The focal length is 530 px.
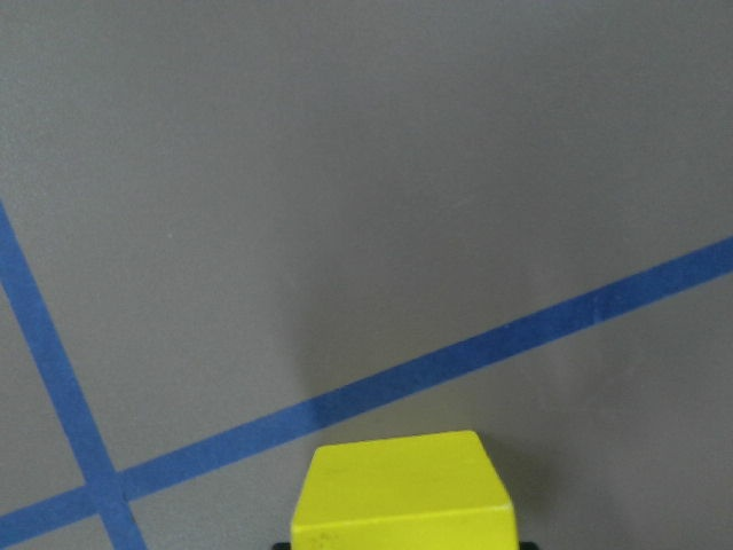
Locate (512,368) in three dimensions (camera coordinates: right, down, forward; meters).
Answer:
(0.045, 0.028, 0.162)

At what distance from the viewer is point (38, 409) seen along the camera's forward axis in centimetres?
16.5

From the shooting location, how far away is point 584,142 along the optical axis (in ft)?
0.519

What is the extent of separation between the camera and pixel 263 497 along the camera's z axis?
0.166 metres

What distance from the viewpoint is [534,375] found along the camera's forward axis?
0.162 m

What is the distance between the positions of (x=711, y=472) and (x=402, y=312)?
0.353ft

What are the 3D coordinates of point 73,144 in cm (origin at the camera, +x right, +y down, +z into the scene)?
(-8.8, -4.0, 16.0)

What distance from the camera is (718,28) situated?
15.5 centimetres

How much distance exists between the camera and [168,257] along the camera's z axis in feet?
0.531

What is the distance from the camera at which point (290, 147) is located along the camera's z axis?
0.159 meters

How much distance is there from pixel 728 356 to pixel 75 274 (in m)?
0.201

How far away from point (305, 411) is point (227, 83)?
10.2 centimetres

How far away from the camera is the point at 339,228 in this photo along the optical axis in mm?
161

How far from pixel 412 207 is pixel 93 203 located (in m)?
0.097

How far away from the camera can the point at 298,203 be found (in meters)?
0.160

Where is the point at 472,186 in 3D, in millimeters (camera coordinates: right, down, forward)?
(32, -27, 159)

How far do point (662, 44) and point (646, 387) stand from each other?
10.3 cm

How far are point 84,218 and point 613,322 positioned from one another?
0.164 meters
